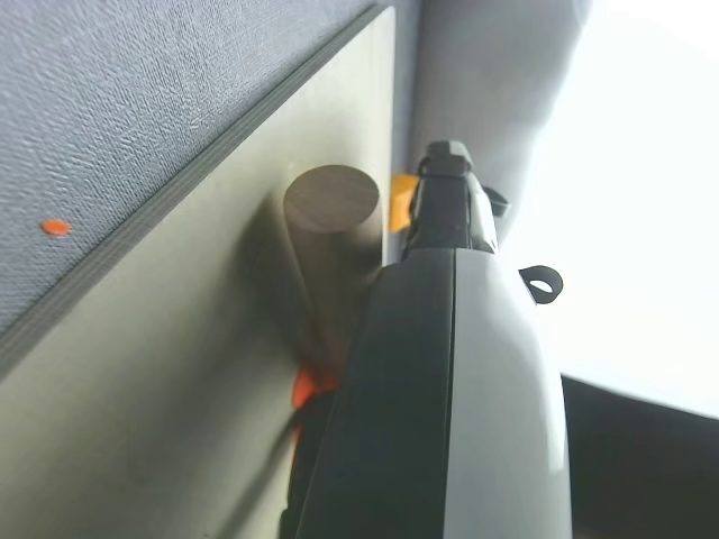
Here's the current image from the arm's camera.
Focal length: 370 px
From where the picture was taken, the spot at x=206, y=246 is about 8.4 cm away.
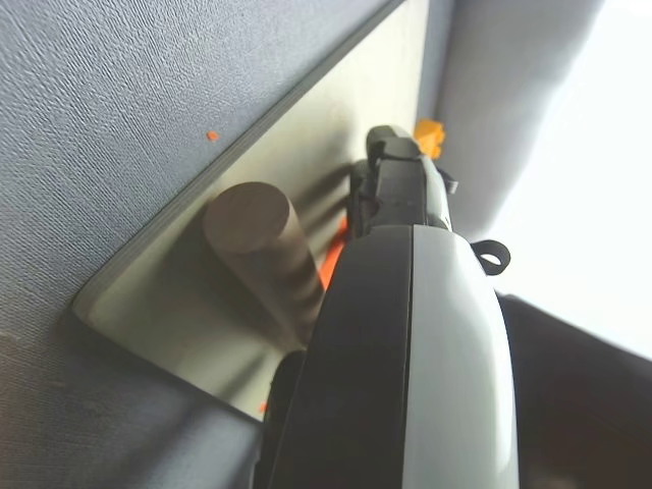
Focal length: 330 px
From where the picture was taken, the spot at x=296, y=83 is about 13.9 cm away.
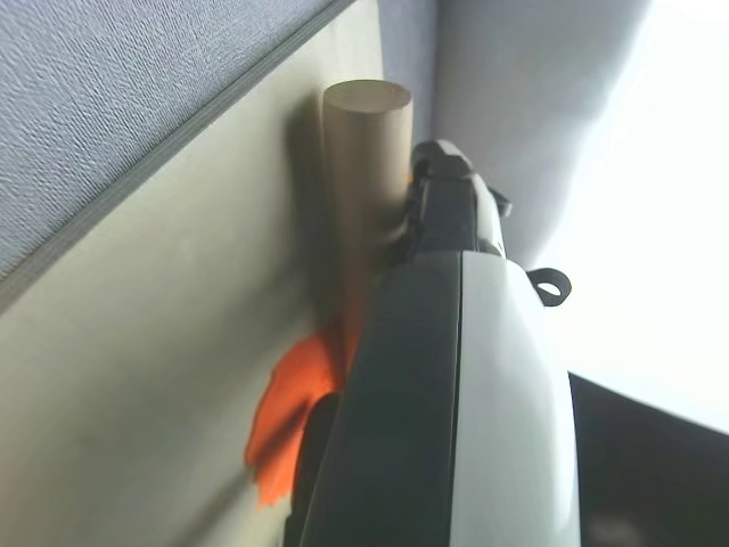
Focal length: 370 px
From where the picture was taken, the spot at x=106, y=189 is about 7.4 cm away.
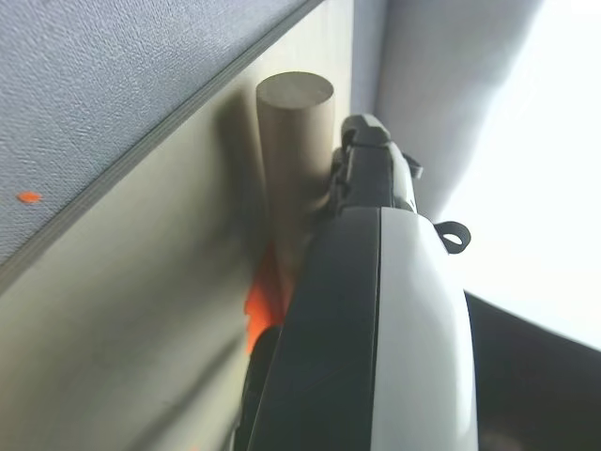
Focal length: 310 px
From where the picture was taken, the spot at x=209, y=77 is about 10.3 cm away.
